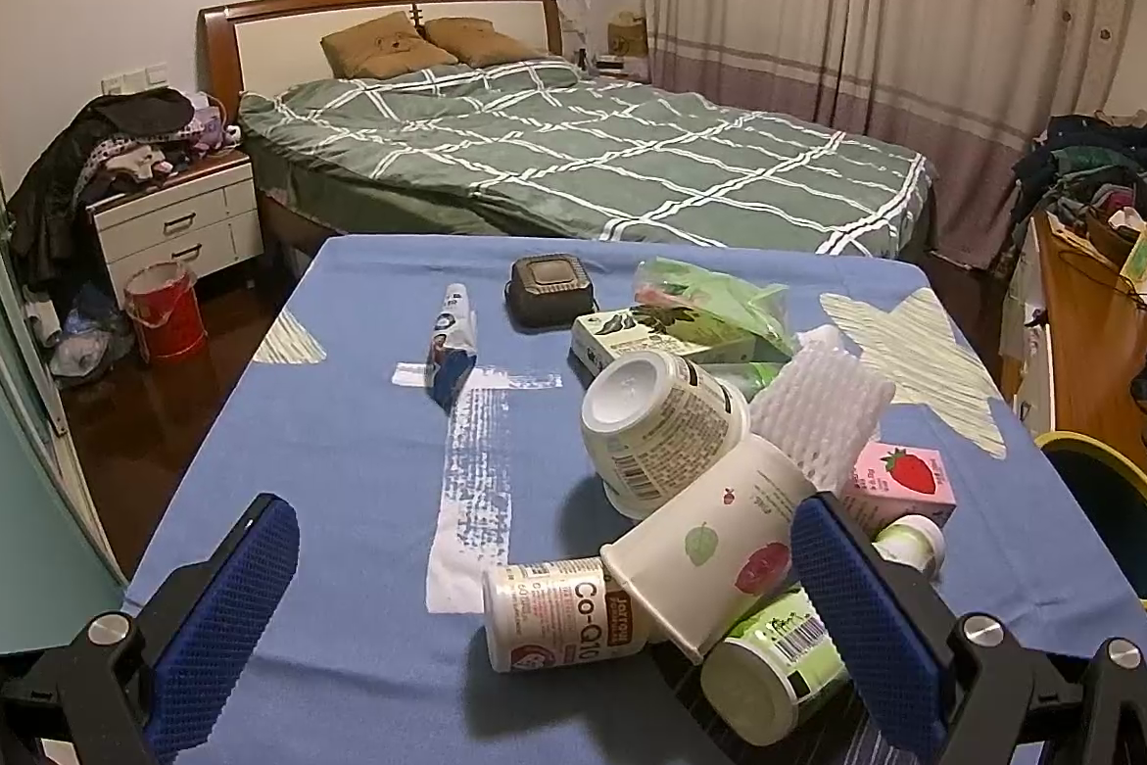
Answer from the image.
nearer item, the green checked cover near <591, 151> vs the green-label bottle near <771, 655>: green-label bottle
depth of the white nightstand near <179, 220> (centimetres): 169.5
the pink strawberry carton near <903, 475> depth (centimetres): 29.0
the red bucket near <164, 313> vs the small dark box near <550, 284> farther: red bucket
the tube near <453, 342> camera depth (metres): 0.430
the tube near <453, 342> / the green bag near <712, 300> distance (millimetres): 193
